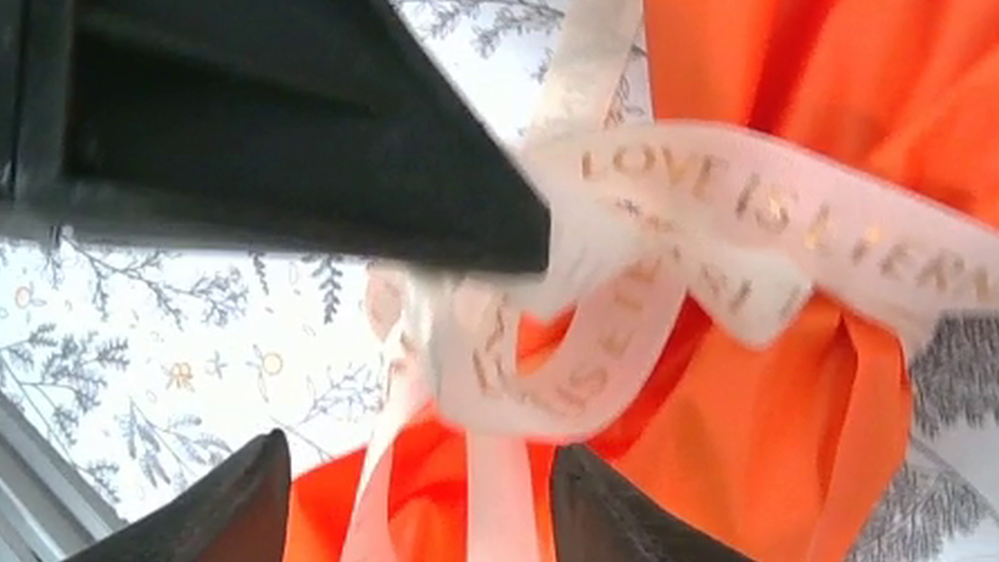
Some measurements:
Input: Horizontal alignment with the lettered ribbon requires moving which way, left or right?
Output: right
